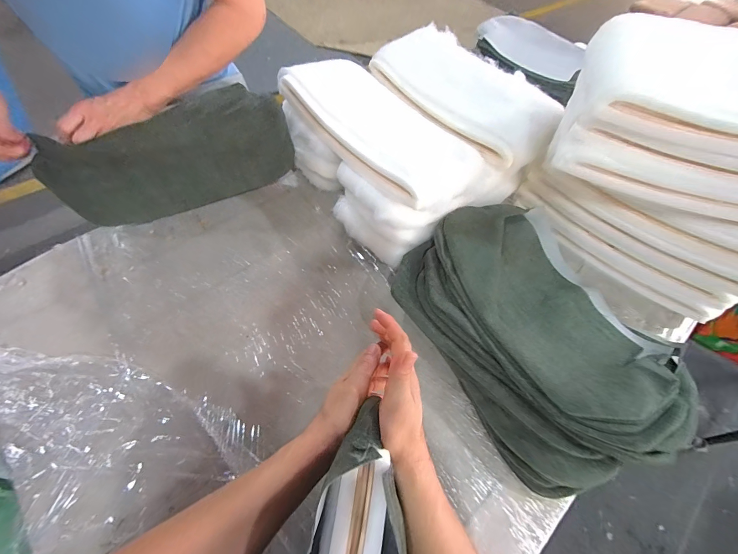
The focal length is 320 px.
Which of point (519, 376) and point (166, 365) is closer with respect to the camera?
point (519, 376)

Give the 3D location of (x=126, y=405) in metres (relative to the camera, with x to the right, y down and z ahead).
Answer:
(-0.406, 0.216, 0.529)

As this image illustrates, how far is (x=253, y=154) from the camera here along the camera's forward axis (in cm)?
69.8

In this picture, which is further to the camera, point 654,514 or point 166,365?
point 654,514

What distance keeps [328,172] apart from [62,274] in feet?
1.943

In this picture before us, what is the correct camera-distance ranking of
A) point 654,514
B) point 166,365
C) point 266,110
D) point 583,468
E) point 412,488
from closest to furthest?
point 412,488
point 583,468
point 166,365
point 266,110
point 654,514

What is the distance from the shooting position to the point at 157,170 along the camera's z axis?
24.58 inches

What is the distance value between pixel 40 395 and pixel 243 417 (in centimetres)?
33.7

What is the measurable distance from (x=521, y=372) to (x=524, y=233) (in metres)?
0.306

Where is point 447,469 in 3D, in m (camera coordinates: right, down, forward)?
(0.129, 0.316, 0.518)

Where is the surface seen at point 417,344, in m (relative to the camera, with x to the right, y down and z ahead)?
(0.096, 0.135, 0.632)

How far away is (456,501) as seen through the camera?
1.623 ft

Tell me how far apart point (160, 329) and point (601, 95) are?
822mm

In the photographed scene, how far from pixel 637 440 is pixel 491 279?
0.981 feet

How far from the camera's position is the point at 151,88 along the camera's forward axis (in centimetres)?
56.4

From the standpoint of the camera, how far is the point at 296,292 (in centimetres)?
67.3

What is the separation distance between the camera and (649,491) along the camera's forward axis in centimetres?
116.9

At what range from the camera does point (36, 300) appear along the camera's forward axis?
0.618 metres

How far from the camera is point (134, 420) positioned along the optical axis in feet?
1.709

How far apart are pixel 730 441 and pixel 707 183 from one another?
1.388m

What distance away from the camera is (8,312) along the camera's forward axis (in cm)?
59.9

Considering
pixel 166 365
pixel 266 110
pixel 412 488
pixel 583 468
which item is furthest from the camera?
pixel 266 110
